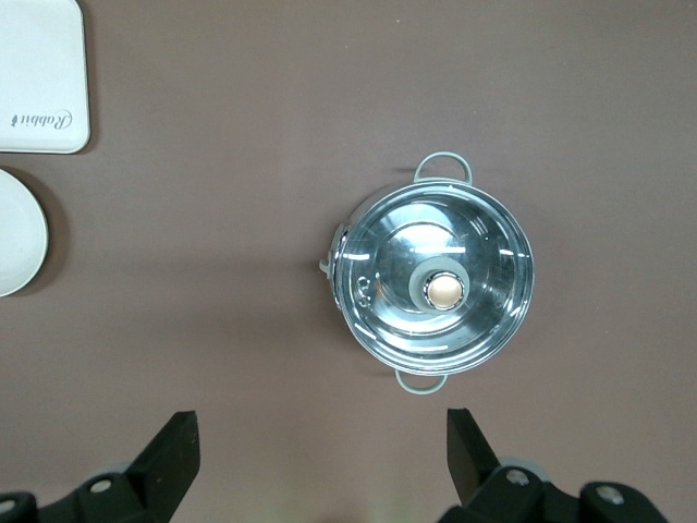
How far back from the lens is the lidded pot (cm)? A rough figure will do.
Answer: The lidded pot appears at a camera distance of 46 cm.
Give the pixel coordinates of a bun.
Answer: There isn't a bun in this view.
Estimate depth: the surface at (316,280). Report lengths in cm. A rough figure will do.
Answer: The surface at (316,280) appears at a camera distance of 65 cm.
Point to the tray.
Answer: (41,76)
